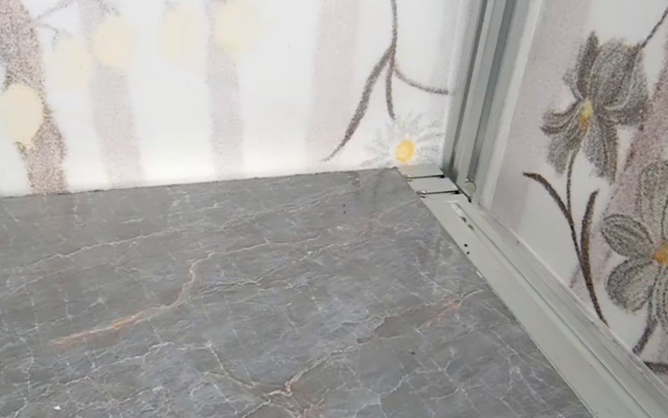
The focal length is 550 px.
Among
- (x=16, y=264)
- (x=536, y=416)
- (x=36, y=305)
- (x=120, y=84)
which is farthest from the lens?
(x=120, y=84)

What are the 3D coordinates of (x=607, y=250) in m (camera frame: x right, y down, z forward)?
(0.182, 0.029, 0.414)

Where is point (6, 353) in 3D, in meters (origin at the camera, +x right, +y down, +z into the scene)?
(-0.180, 0.074, 0.277)

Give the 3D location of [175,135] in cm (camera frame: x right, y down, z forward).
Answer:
(-14.1, -6.0, 48.2)

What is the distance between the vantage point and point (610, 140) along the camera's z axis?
41.0 cm

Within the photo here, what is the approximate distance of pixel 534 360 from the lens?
317mm

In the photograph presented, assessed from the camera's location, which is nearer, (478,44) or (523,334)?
(523,334)

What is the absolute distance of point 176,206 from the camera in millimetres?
424

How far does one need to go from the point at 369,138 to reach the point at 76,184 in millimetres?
270

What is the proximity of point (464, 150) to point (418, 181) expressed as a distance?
48mm

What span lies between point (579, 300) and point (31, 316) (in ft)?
1.25

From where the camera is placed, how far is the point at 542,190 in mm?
474

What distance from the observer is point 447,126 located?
0.55 metres

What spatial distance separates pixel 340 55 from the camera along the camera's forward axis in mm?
498

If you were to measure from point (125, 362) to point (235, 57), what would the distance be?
0.897 feet

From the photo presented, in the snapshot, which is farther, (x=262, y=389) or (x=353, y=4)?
(x=353, y=4)

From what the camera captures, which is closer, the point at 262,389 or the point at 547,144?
the point at 262,389

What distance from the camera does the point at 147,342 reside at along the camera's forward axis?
29.6 centimetres

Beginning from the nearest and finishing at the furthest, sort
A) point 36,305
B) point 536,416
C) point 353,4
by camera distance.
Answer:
point 536,416
point 36,305
point 353,4

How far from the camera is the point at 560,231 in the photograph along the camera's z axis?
457 millimetres

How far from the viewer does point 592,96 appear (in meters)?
0.42

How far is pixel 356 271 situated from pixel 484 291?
79 millimetres

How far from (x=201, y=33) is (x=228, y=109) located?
0.208 ft
